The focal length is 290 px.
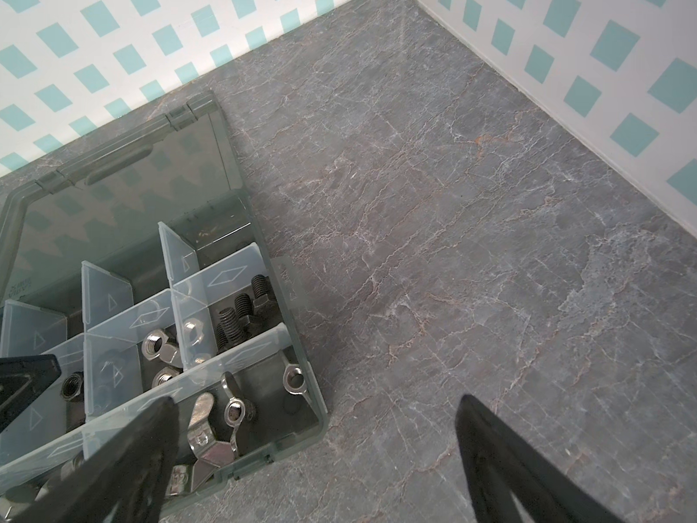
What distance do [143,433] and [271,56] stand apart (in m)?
0.456

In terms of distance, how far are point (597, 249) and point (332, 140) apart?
0.255 meters

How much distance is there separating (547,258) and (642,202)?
9.0 cm

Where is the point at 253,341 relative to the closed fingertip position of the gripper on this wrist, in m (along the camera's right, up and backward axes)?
(-0.052, -0.002, -0.095)

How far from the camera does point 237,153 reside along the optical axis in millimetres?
336

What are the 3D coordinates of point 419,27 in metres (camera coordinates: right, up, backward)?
(0.090, 0.285, -0.382)

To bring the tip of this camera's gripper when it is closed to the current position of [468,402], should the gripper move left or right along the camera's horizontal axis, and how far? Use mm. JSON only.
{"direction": "right", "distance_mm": 47}

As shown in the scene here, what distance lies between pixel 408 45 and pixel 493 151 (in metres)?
0.182

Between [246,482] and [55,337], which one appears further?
[55,337]

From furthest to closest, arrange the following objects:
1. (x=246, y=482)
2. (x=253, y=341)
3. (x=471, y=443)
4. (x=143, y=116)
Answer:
(x=143, y=116) > (x=246, y=482) > (x=253, y=341) > (x=471, y=443)

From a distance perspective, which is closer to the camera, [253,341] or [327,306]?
[253,341]

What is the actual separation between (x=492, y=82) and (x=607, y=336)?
10.04 inches

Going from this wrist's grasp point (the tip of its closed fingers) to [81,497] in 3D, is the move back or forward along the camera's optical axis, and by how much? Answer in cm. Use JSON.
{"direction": "back", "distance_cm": 4.4}

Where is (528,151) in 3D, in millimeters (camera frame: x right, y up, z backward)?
(168, 98, -294)

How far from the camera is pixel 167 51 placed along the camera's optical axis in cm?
39.2

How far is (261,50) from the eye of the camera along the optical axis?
1.330ft

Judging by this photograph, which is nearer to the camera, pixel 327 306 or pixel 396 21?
pixel 327 306

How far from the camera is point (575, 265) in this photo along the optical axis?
250 mm

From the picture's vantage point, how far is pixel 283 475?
211mm

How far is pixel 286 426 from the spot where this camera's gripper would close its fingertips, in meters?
0.147

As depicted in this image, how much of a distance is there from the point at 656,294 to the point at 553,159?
125mm

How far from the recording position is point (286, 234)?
0.938 feet

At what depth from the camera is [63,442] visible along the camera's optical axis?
179mm

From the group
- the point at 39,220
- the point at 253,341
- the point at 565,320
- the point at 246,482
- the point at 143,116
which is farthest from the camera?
the point at 143,116

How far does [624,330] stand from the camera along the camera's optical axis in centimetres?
22.9

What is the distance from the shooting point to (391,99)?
339 mm

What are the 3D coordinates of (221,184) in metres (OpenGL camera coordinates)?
(-0.146, 0.082, -0.318)
